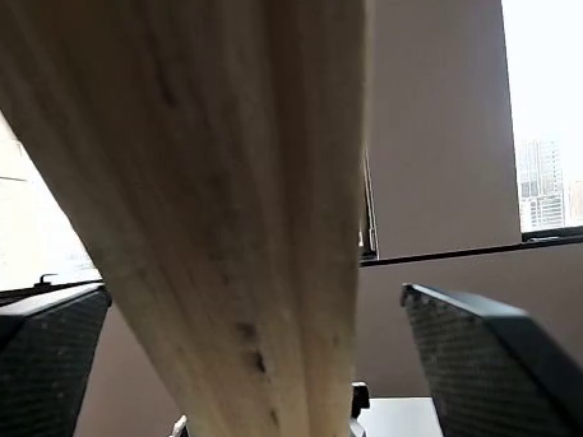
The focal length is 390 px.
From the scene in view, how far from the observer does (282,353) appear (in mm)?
76

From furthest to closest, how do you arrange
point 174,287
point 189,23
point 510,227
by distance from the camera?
point 510,227 > point 174,287 > point 189,23

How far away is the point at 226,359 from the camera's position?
0.075m

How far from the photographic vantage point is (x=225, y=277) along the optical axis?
7.0 centimetres

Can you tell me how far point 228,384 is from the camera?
0.263 feet

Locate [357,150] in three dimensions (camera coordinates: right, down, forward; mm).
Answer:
(10, -10, 64)

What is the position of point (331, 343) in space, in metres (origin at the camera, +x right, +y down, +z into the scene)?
(0.009, 0.027, 0.081)

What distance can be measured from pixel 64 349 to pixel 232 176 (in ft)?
0.164

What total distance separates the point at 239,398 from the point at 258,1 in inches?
2.94

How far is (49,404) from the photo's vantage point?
0.066 metres

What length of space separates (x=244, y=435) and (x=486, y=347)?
63 millimetres

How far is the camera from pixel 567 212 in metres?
1.475

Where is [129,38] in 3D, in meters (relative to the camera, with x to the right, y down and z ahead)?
(-0.022, -0.024, 0.054)

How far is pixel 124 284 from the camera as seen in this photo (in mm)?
69

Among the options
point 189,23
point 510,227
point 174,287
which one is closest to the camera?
point 189,23

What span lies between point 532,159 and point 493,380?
5.474 ft

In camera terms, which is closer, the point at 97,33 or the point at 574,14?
the point at 97,33

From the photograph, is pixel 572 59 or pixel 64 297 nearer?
pixel 64 297

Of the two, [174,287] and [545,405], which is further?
[174,287]

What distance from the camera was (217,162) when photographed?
6.3 cm

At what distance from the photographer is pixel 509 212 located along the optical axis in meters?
1.370
